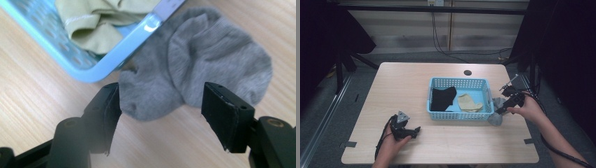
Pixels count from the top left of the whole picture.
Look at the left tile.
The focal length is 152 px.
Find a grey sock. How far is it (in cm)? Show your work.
Pixel: (199, 66)
Edge pixels: (121, 71), (264, 50)
Apparent size = √((264 - 121)² + (71 - 50)²) = 145 px
Real size ≈ 15.2 cm
Depth = focal length × real size / apparent size = 152 × 15.2 / 145 = 15.9 cm
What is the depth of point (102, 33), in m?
0.160
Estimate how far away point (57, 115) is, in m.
0.191
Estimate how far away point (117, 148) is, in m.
0.188
